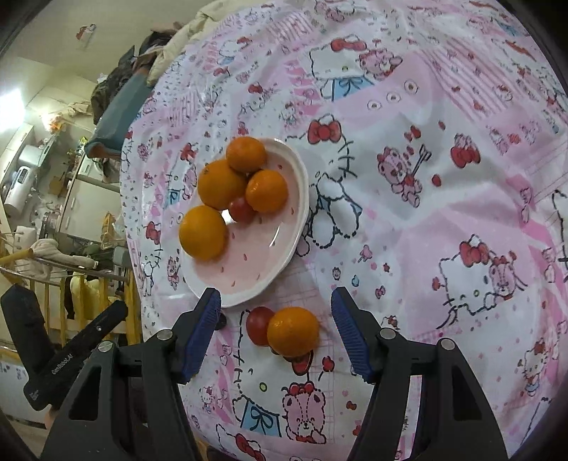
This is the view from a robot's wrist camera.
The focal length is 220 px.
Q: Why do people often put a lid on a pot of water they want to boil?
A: A lid traps heat and steam, so the water comes to a boil faster.
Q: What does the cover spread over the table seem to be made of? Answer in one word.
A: Fabric
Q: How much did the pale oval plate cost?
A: The photo doesn't show what the plate cost, so I can't tell.
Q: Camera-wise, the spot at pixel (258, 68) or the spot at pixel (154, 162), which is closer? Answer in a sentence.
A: That's the spot at pixel (258, 68).
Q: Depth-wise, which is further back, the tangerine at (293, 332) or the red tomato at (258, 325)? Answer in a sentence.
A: The red tomato is deeper.
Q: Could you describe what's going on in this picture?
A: Two black gripper fingers reach over a table with a pink and white cartoon-cat cloth, where round orange and red produce sits on and beside a pale oval plate, with a cluttered room off to the left.
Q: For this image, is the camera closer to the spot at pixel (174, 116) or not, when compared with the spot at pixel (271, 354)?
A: No.
